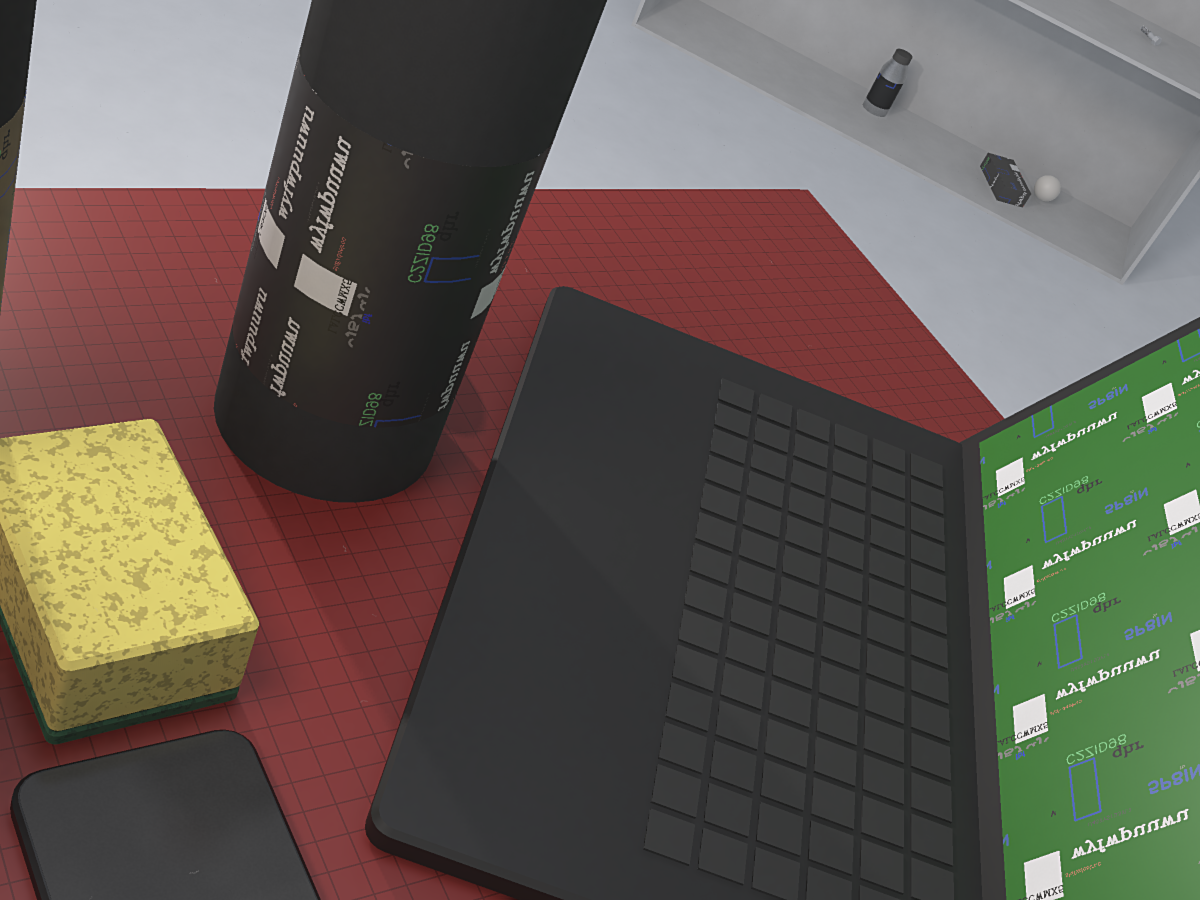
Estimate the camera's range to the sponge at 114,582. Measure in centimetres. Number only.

45.7

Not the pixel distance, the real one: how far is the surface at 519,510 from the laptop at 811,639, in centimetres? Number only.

12.4

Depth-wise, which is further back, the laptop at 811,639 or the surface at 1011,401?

surface at 1011,401

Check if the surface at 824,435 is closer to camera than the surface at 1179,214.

Yes.

